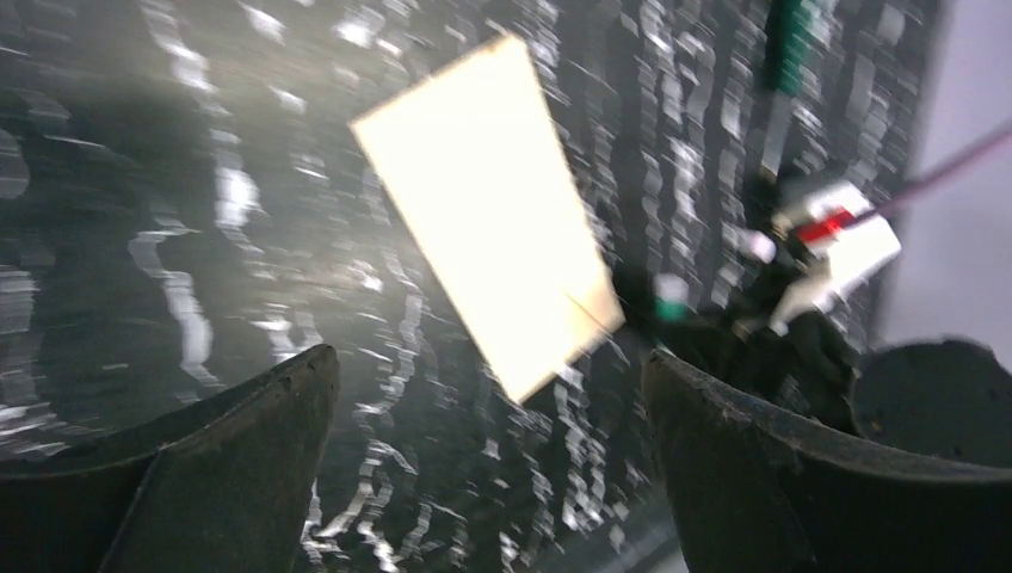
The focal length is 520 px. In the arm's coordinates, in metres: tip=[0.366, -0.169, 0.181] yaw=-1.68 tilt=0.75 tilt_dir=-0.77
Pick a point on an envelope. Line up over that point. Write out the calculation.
Envelope: at (489, 251)
Where the gripper would land: (345, 245)
Gap right in the picture ~ 0.090 m
Gap up in the picture ~ -0.013 m
Picture right, in the arm's axes = (cos(yaw), sin(yaw)) = (cos(-1.68), sin(-1.68)) = (-0.109, -0.994)
Picture up, in the arm's axes = (-sin(yaw), cos(yaw)) = (0.994, -0.109)
Move = gap right * picture right + gap up * picture up = 0.090 * (-0.109, -0.994) + (-0.013) * (0.994, -0.109) = (-0.023, -0.088) m
New position = tip + move = (0.366, -0.169) + (-0.023, -0.088) = (0.343, -0.257) m
Distance to move = sqrt((-0.023)**2 + (-0.088)**2) = 0.091 m
Lined up to begin with (within 0.02 m)? 0.091 >= 0.02, so no
